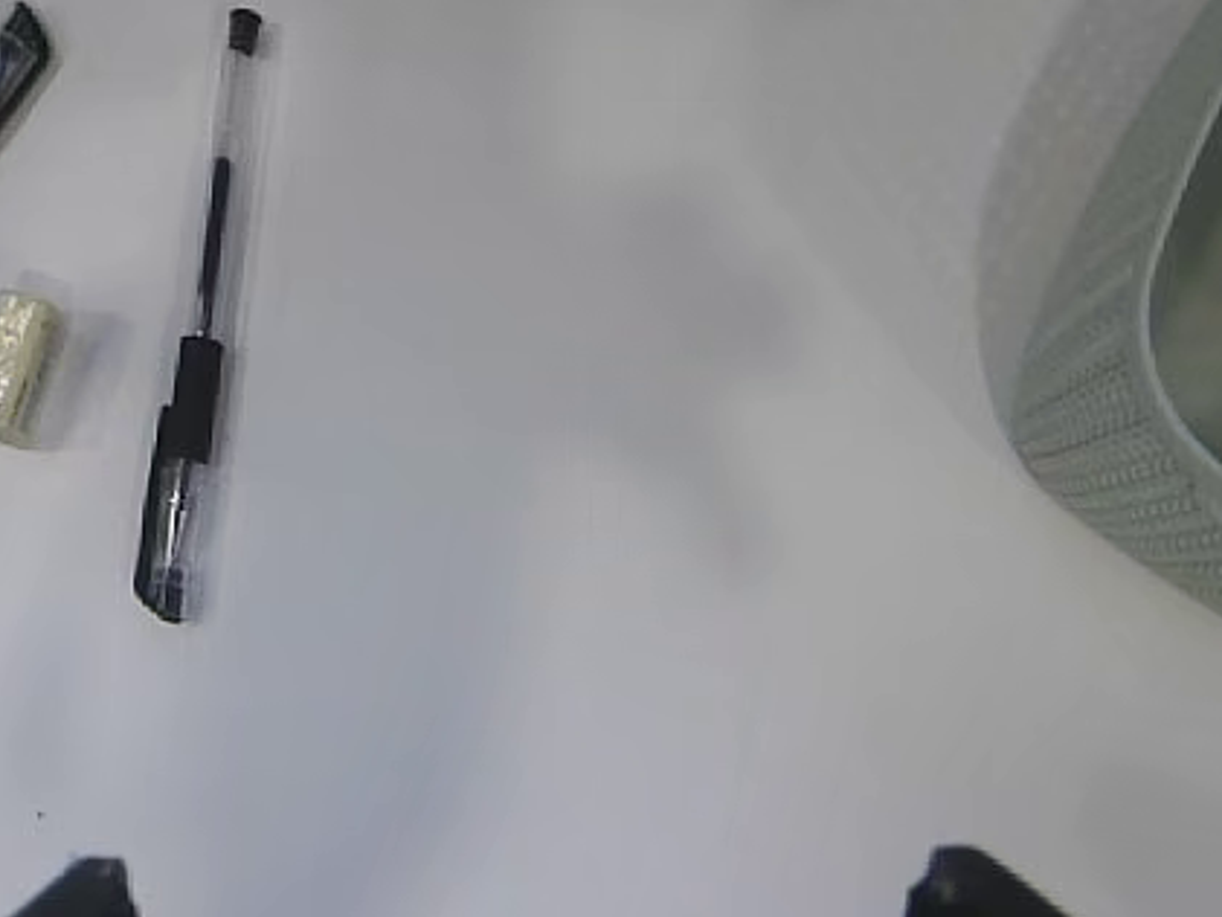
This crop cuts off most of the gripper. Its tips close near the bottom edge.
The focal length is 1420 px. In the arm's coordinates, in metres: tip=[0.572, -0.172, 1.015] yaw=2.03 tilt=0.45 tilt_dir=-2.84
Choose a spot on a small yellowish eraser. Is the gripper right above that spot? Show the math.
Small yellowish eraser: pixel (21, 332)
Spot straight below the gripper: (436, 715)
Gap right in the picture ≈ -0.093 m
Gap up in the picture ≈ 0.088 m
Picture right, in the arm's axes = (cos(yaw), sin(yaw)) = (cos(2.03), sin(2.03)) = (-0.443, 0.896)
Picture up, in the arm's axes = (-sin(yaw), cos(yaw)) = (-0.896, -0.443)
Move = gap right × picture right + gap up × picture up = -0.093 × (-0.443, 0.896) + 0.088 × (-0.896, -0.443) = (-0.038, -0.122) m
Goal = tip + move = (0.572, -0.172) + (-0.038, -0.122) = (0.534, -0.294) m
Distance to move = √((-0.038)² + (-0.122)²) = 0.128 m
Lined up (within 0.02 m)? 0.128 ≥ 0.02, so no
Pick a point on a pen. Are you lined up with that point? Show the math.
Pen: pixel (10, 68)
Spot straight below the gripper: (436, 715)
Gap right in the picture ≈ -0.100 m
Gap up in the picture ≈ 0.157 m
Picture right, in the arm's axes = (cos(yaw), sin(yaw)) = (cos(2.03), sin(2.03)) = (-0.443, 0.896)
Picture up, in the arm's axes = (-sin(yaw), cos(yaw)) = (-0.896, -0.443)
Move = gap right × picture right + gap up × picture up = -0.100 × (-0.443, 0.896) + 0.157 × (-0.896, -0.443) = (-0.096, -0.159) m
Goal = tip + move = (0.572, -0.172) + (-0.096, -0.159) = (0.476, -0.331) m
Distance to move = √((-0.096)² + (-0.159)²) = 0.186 m
Lined up (within 0.02 m)? 0.186 ≥ 0.02, so no
